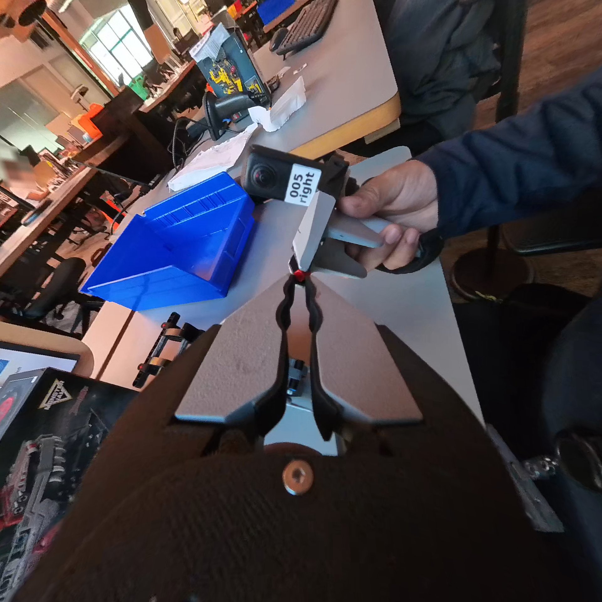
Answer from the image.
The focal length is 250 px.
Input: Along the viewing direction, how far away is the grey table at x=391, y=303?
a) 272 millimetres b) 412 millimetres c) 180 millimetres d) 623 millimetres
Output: a)
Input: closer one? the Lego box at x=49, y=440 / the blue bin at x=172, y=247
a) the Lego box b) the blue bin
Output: a)
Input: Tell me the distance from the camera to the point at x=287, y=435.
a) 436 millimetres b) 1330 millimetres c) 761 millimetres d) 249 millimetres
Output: d)
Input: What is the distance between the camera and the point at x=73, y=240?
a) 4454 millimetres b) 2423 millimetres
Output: a)
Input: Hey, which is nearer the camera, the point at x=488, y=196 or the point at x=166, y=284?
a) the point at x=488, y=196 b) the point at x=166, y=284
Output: a)
